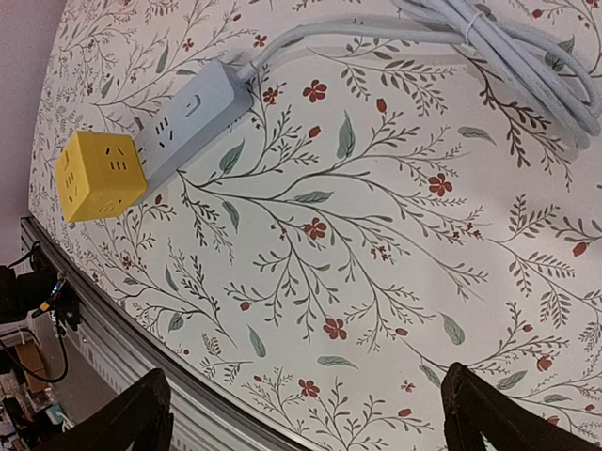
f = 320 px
Q1. Should a gripper that must stay clear of the adapter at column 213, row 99 avoid moving right from the cube at column 99, row 176, as seen by the camera? Format: JSON
A1. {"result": "yes"}

Q2. To put the adapter on the opposite side of the cube at column 99, row 176 in the camera's view, should it be moved right or left? Format: JSON
A2. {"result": "left"}

Q3. In a top-to-bottom list of what's in the photo, would the cube at column 99, row 176 be placed after the adapter? Format: JSON
A3. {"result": "yes"}

